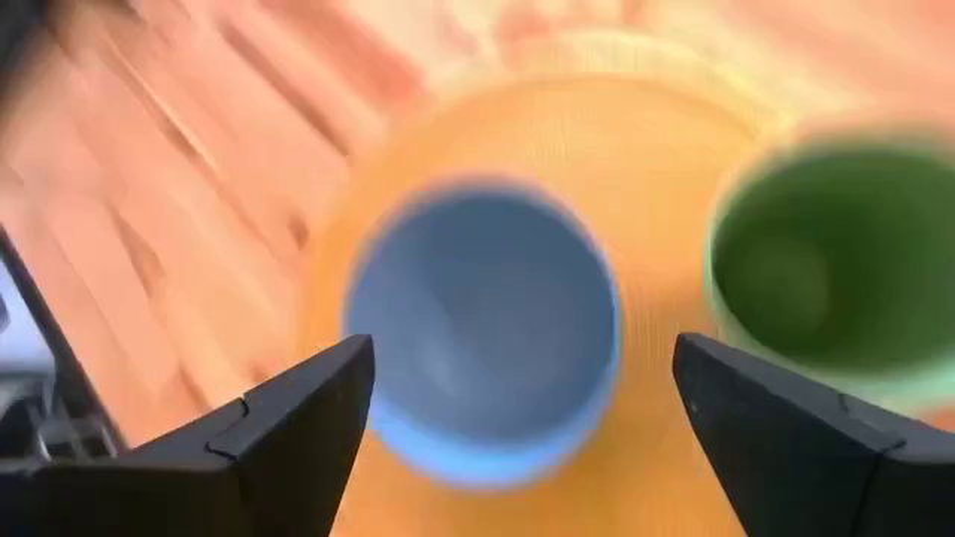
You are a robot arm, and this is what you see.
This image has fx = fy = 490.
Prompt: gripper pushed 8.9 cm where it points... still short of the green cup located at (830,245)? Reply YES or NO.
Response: YES

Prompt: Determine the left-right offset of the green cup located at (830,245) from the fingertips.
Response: Right 15.7 cm

